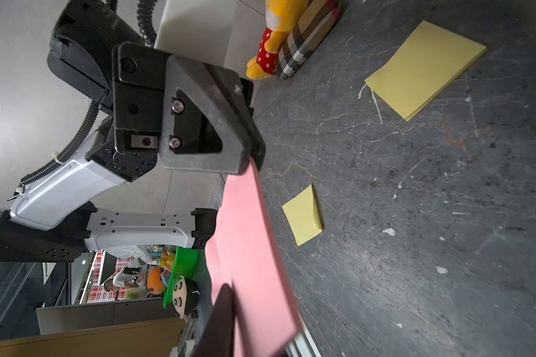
Query: If a box is put right beside the thin yellow page @ column 435, row 55 on its right-hand side in the picture, is it horizontally closer to the pink page @ column 268, row 332 than the thin yellow page @ column 435, row 55 is?
(A) yes
(B) no
Result: B
Query: Which answer, left or right, is the mistaken side of the gripper where the thin yellow page @ column 435, row 55 sits in the camera view?
(A) left
(B) right
Result: A
